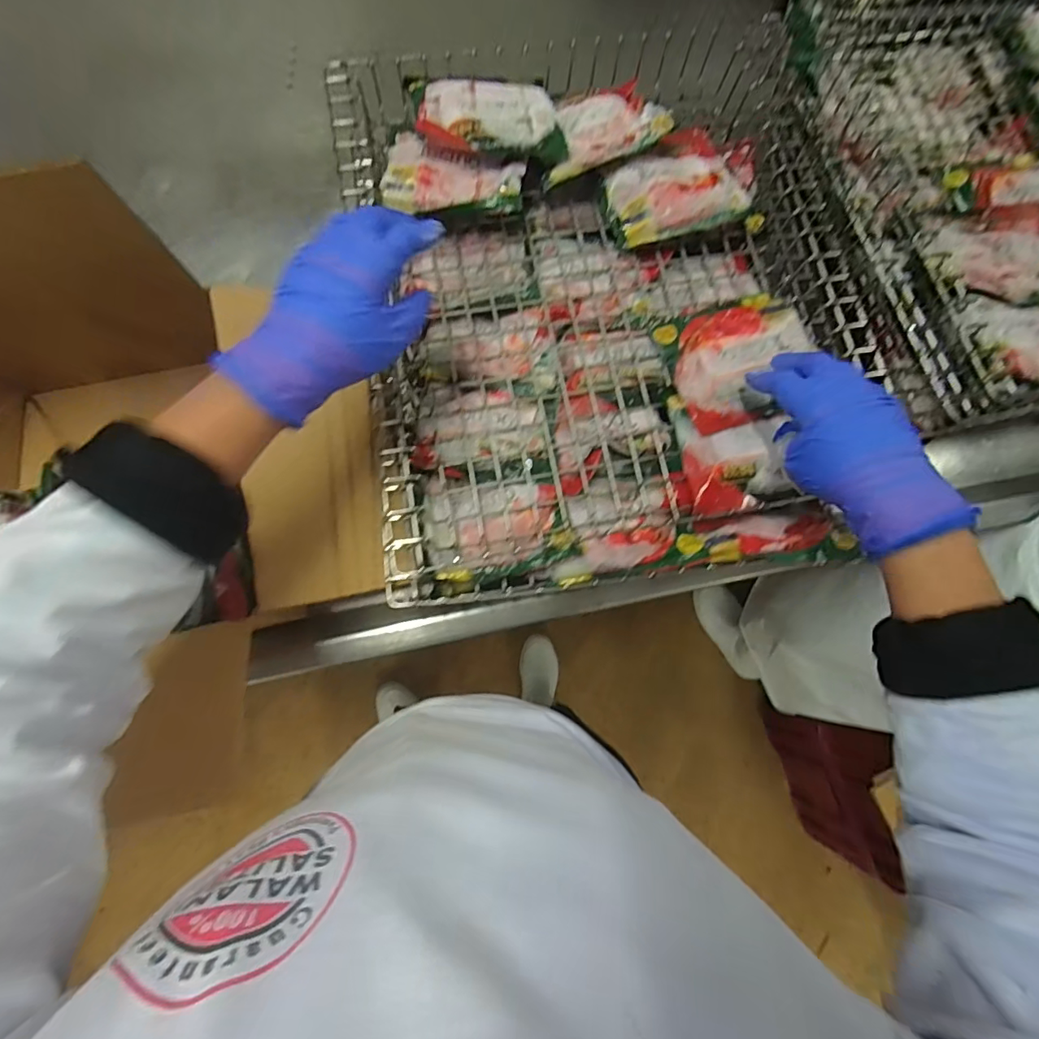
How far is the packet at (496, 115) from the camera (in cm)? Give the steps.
Edges: (414, 112), (557, 123)
Real size ≈ 14.4 cm
Apparent size = √((557 - 414)² + (123 - 112)²) = 143 px
Focal length ≈ 500 px
Depth = focal length × real size / apparent size = 500 × 14.4 / 143 = 50.3 cm
